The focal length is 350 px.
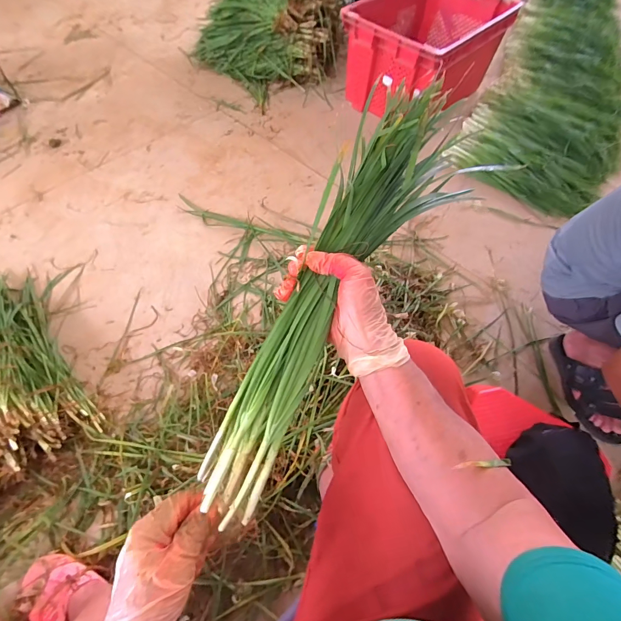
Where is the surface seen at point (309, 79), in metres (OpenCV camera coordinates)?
(-0.004, -0.993, 1.515)

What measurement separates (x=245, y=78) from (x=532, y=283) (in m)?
1.41

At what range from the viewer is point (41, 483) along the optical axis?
0.71 metres

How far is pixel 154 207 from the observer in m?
1.11

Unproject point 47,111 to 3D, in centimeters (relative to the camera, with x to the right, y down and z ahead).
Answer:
(-99.1, -75.2, 133.0)

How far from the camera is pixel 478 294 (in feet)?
3.41

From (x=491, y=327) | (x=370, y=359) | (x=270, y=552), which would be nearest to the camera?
(x=370, y=359)

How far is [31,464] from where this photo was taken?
71.7cm

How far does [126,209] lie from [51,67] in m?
1.00

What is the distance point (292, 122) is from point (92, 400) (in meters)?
1.20

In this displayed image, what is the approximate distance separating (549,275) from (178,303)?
910 millimetres

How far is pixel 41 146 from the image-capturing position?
48.57 inches

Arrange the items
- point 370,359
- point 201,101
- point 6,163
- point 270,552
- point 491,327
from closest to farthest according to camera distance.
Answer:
1. point 370,359
2. point 270,552
3. point 491,327
4. point 6,163
5. point 201,101

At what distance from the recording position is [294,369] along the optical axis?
35.0 cm

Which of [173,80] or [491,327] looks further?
[173,80]

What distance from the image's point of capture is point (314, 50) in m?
1.44

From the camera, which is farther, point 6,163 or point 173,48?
point 173,48

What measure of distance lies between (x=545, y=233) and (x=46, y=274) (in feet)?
4.93

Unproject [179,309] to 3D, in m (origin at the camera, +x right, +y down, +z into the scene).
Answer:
(-0.349, -0.004, 0.937)

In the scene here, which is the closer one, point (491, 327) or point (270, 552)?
point (270, 552)

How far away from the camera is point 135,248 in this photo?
102.9 cm

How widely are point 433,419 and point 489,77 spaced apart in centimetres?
188.7

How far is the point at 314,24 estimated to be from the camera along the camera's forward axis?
1.42m
